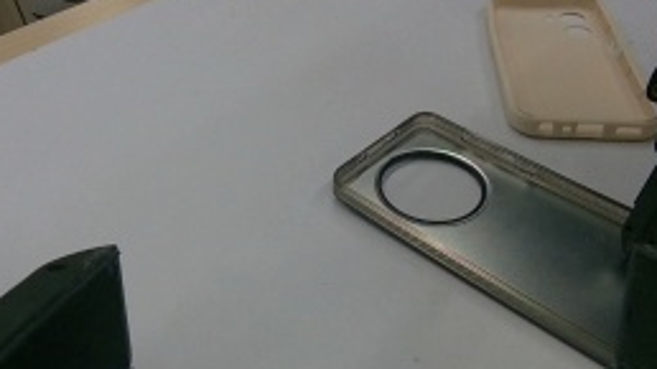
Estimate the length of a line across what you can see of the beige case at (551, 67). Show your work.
Actual span ≈ 8.3 cm
Edge pixels: (497, 67), (635, 67)
Apparent span = 635 − 497 = 138 px
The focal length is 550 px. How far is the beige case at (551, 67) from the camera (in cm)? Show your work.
Depth = focal length × actual span / apparent span = 550 × 8.3 / 138 = 33.1 cm
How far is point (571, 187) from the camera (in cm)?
27.3
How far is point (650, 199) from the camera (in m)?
0.22
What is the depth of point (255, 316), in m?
0.22
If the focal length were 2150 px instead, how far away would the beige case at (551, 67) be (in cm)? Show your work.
Depth = focal length × actual span / apparent span = 2150 × 8.3 / 138 = 129.3 cm
